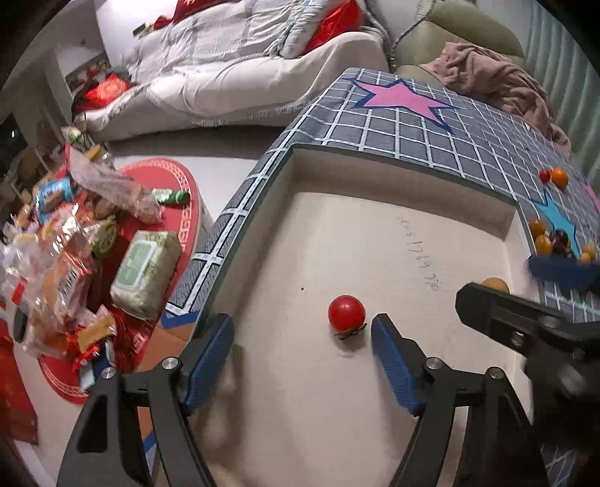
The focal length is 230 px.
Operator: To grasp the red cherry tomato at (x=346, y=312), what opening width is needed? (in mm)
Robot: 20 millimeters
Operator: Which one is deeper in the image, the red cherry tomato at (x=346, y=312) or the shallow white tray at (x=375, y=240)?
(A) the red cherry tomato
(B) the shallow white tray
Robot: B
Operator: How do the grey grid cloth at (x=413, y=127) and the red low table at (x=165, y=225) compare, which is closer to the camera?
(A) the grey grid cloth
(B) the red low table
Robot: A
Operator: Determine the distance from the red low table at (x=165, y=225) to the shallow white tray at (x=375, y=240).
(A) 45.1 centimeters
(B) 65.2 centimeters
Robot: A
